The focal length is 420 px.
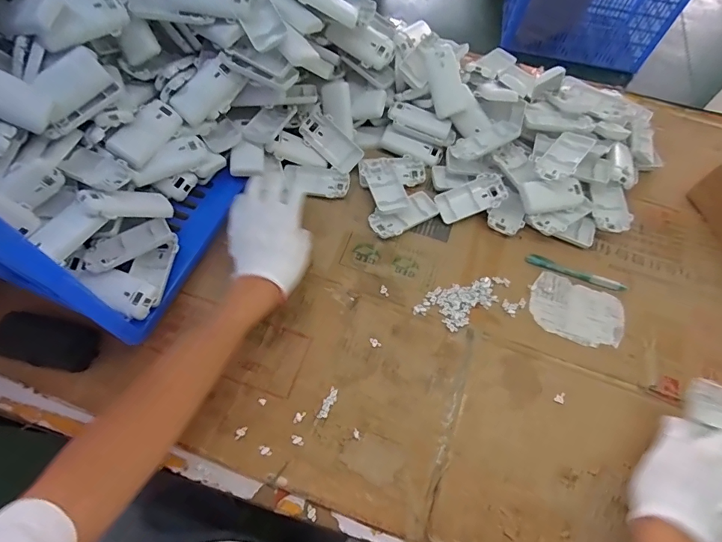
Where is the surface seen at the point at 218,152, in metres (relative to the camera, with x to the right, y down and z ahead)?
(-0.188, -0.157, 0.550)

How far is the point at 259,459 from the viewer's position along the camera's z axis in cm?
43.9

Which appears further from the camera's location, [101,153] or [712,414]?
[101,153]

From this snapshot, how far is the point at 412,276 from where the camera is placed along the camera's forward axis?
0.539 m

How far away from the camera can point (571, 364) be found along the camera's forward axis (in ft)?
1.618

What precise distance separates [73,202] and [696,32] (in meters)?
2.428

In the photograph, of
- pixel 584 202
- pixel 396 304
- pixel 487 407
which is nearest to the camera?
pixel 487 407

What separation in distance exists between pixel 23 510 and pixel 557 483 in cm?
47.2

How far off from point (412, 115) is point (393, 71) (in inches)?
2.70

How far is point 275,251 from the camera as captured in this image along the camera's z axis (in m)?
0.485

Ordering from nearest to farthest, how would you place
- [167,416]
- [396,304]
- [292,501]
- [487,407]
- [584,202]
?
[167,416] → [292,501] → [487,407] → [396,304] → [584,202]

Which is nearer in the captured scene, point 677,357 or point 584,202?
point 677,357

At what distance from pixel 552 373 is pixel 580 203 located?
0.242m

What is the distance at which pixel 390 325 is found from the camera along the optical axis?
0.508 metres

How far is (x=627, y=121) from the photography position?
0.640 m

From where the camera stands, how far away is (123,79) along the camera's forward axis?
522 millimetres

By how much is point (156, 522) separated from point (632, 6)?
2.120 meters

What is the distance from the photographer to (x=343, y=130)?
0.601 meters

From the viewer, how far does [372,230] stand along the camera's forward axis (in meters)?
0.559

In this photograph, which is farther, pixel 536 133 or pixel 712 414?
pixel 536 133

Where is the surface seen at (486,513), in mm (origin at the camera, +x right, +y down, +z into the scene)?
(128, 246, 424)

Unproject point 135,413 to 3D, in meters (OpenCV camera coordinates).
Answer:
(-0.202, 0.128, 0.373)

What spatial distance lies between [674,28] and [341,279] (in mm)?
2211
